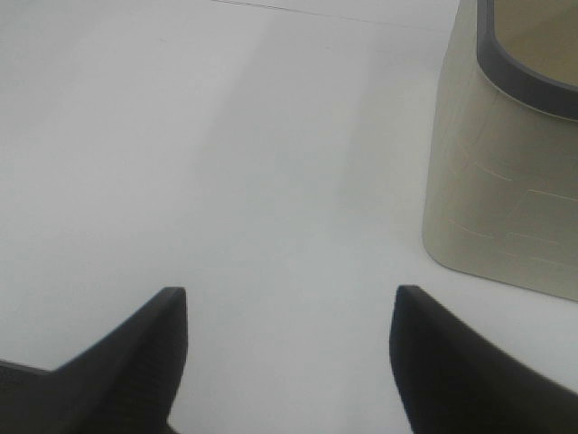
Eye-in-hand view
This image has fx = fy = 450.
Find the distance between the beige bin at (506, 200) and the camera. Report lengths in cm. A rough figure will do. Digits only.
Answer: 32
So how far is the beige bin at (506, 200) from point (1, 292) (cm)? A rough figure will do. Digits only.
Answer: 40
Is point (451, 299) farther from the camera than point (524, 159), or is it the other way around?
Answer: point (451, 299)
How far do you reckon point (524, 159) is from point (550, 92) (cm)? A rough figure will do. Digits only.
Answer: 5
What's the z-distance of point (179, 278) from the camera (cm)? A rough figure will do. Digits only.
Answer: 40
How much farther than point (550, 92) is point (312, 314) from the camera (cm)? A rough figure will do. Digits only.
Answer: 14
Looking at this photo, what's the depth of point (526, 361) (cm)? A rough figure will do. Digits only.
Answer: 36
